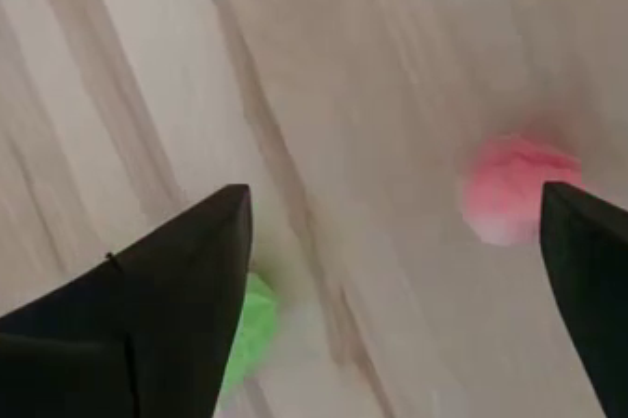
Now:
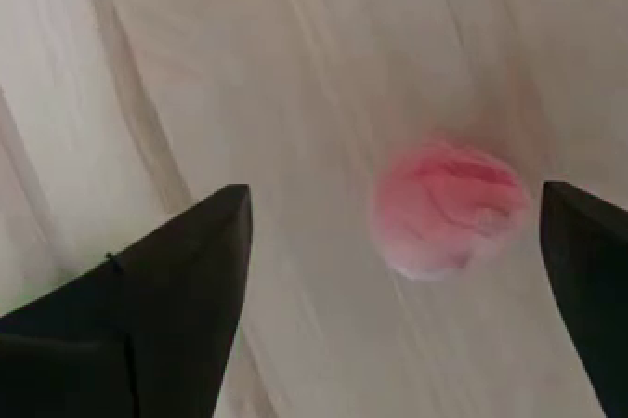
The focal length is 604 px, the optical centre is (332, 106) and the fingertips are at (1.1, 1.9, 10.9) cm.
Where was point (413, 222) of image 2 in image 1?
[494, 201]
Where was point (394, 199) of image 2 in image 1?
[479, 183]
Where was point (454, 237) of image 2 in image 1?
[529, 213]
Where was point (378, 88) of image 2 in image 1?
[460, 94]
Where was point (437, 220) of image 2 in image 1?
[515, 199]
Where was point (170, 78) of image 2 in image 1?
[285, 88]
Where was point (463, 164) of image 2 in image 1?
[535, 153]
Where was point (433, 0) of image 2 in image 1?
[504, 23]
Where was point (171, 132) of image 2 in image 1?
[287, 132]
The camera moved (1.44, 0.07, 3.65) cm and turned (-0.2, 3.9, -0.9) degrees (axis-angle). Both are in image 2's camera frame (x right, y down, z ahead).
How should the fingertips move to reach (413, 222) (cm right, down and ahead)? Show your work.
In image 1: (494, 201)
Lens distortion: small
Corrected for the turn = (494, 201) rotated by (0.2, -3.9, 0.9) degrees = (449, 200)
Shift in x = 449 - 413 = 36 px
Pixels from centre = 449 - 332 = 117 px
Depth = (focal length × move right - pixels from centre × move ahead) / shift = (604 × 1.44 - 117 × 3.65) / 36 = (869.76 - 427.05) / 36 = 442.71 / 36 = 12.3 cm
Right of the camera = (x - centre x) × depth / focal length = (413 - 332) × 12.3 / 604 = 1.6 cm
Down from the camera = (y - centre y) × depth / focal length = (222 - 106) × 12.3 / 604 = 2.4 cm
Offset = (right, down, depth) - fingertips = (1.6, 2.4, 12.3) - (1.1, 1.9, 10.9) = (0.5, 0.5, 1.4) cm
If I closed now, would that point be between the fingertips? maybe
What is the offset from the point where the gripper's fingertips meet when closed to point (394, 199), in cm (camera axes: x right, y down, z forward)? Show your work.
In image 1: (479, 183)
Lens distortion: small
Corrected for the turn = (479, 183) rotated by (0.2, -3.9, 0.9) degrees = (435, 182)
Shift in x = 435 - 394 = 41 px
Pixels from centre = 435 - 332 = 103 px
Depth = (focal length × move right - pixels from centre × move ahead) / shift = (604 × 1.44 - 103 × 3.65) / 41 = (869.76 - 375.95) / 41 = 493.81 / 41 = 12.0 cm
Right of the camera = (x - centre x) × depth / focal length = (394 - 332) × 12.0 / 604 = 1.2 cm
Down from the camera = (y - centre y) × depth / focal length = (199 - 106) × 12.0 / 604 = 1.8 cm
Offset = (right, down, depth) - fingertips = (1.2, 1.8, 12.0) - (1.1, 1.9, 10.9) = (0.1, -0.1, 1.1) cm
If I closed now, would that point be between the fingertips? maybe
